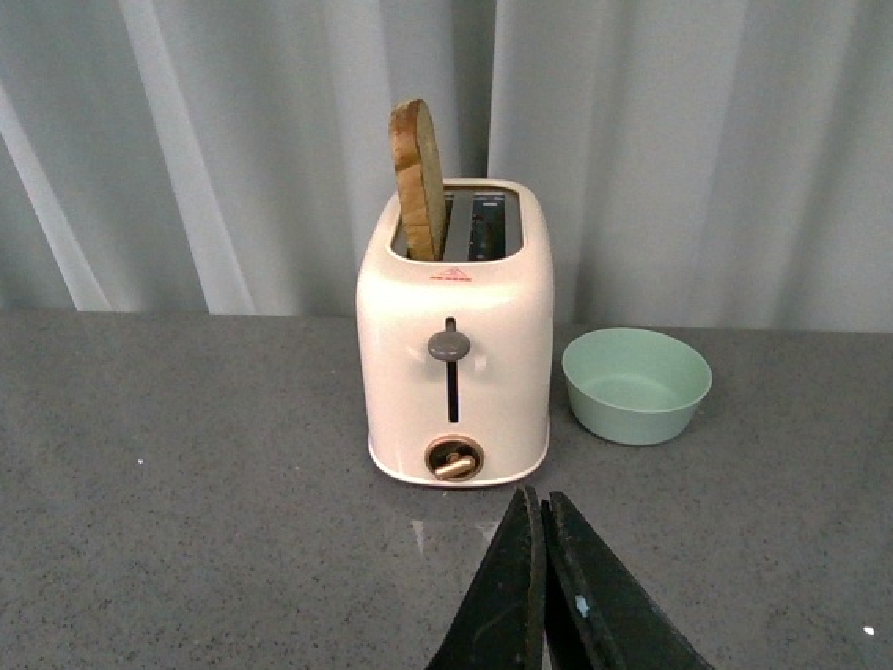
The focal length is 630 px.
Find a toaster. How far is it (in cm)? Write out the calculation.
Position in the image: (456, 327)
Edge pixels: (359, 333), (552, 333)
Span in the image = 552 − 359 = 193 px
Physical span ≈ 12.2 cm
Distance = focal length × physical span ÷ span in the image = 630 × 12.2 ÷ 193 = 39.8 cm
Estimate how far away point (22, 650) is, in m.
0.352
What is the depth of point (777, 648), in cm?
35.3
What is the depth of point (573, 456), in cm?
49.0
